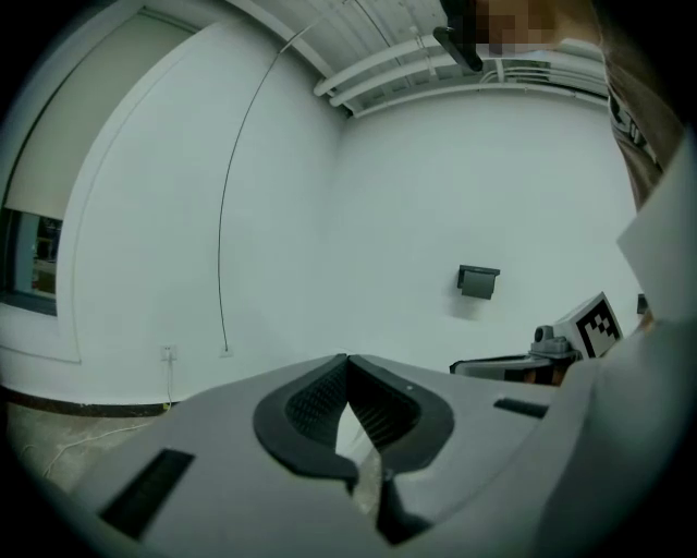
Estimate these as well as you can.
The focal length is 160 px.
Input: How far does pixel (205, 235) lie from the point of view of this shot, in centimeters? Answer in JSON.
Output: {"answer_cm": 68.6}
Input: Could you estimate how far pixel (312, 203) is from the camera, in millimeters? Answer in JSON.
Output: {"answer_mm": 1235}
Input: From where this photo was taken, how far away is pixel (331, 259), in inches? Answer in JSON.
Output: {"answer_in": 48.8}
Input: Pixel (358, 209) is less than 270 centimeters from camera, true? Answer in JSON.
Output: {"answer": true}
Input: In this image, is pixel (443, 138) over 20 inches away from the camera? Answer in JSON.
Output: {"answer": true}
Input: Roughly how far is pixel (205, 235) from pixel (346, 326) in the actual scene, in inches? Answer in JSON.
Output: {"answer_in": 39.2}
